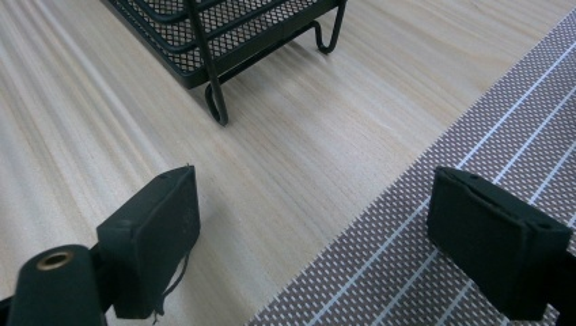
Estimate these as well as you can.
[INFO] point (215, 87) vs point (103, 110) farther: Point (103, 110)
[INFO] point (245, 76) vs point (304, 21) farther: Point (245, 76)
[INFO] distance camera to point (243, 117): 0.125 m
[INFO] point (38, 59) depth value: 0.142 m
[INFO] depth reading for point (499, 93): 0.132 m
